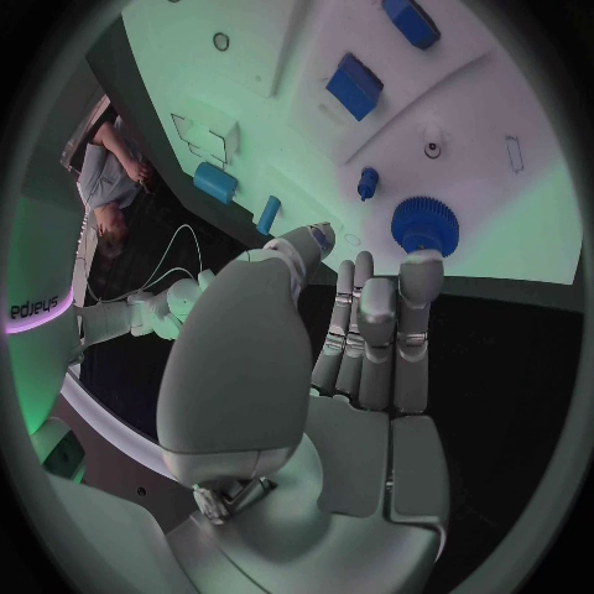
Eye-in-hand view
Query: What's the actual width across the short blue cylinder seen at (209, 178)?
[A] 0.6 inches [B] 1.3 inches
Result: B
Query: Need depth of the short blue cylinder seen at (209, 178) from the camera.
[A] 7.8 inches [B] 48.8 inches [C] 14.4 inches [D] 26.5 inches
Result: A
